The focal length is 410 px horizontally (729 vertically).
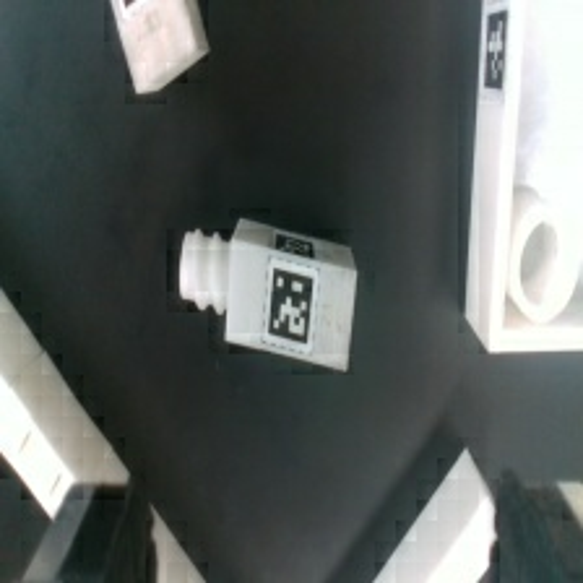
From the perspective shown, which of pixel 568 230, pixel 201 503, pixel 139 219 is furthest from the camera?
pixel 201 503

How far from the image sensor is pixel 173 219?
0.226 meters

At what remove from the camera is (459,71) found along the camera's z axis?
0.701ft

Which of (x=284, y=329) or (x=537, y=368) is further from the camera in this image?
(x=537, y=368)

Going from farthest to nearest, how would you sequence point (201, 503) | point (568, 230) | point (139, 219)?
point (201, 503) > point (139, 219) > point (568, 230)

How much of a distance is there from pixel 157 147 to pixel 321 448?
134 mm

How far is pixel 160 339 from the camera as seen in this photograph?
23.7cm

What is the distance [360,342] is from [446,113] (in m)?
0.083

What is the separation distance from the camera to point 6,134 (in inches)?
8.63

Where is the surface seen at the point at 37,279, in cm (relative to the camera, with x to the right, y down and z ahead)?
(-14.5, -0.2, 23.1)

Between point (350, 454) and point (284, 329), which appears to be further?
point (350, 454)

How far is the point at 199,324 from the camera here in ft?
0.771

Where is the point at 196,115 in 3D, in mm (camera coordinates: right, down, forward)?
(-52, -51, 217)

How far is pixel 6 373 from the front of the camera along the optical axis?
21.6cm

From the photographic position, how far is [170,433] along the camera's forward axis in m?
0.245

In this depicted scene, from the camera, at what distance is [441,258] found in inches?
9.01

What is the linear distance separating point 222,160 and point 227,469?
10.4 centimetres

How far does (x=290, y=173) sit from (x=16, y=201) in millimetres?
149

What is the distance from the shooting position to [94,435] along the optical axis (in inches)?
9.48

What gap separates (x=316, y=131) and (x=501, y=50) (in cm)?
8.9

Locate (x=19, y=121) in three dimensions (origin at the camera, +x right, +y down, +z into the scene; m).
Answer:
(-0.146, -0.049, 0.218)

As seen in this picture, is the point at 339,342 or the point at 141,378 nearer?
the point at 339,342

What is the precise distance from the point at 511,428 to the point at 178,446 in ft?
0.650
